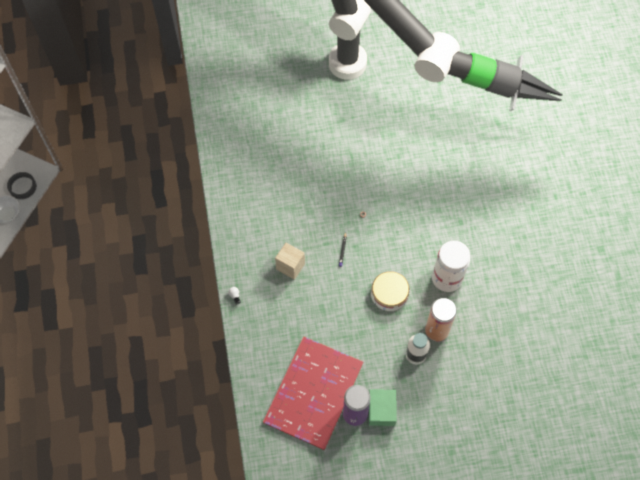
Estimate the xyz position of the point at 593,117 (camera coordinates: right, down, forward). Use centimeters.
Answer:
(67.2, -30.1, 232.4)

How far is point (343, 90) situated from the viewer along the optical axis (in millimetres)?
2358

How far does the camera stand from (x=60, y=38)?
3189mm

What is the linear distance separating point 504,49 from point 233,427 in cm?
138.4

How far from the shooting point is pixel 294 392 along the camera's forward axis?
2.023 metres

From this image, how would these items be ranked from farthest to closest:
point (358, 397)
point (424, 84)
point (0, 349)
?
point (0, 349), point (424, 84), point (358, 397)

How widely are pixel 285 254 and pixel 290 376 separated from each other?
0.883ft

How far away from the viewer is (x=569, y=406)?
2.022 metres

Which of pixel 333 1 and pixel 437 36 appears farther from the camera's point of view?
pixel 333 1

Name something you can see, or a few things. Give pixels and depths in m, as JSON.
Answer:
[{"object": "can", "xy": [356, 405], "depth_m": 1.887}]

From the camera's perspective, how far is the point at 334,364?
2049mm

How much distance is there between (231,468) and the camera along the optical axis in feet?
9.367

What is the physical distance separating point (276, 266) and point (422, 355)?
0.388m

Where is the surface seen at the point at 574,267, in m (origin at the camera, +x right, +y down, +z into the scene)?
(0.580, 0.063, 2.157)

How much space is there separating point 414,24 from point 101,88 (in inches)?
68.43

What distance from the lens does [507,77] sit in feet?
6.640

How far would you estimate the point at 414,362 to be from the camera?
6.728ft

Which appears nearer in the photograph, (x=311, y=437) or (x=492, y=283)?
(x=311, y=437)
